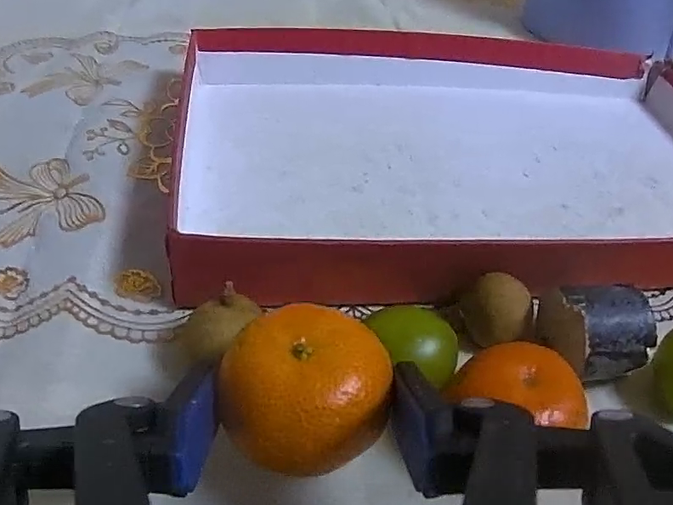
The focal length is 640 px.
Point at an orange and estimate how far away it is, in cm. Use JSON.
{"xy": [304, 382], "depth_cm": 13.1}
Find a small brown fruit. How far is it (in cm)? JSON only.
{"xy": [497, 305], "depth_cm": 21.3}
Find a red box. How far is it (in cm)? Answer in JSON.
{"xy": [347, 167], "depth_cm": 30.6}
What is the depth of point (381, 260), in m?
0.218
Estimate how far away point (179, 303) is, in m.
0.226
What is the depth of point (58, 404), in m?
0.187
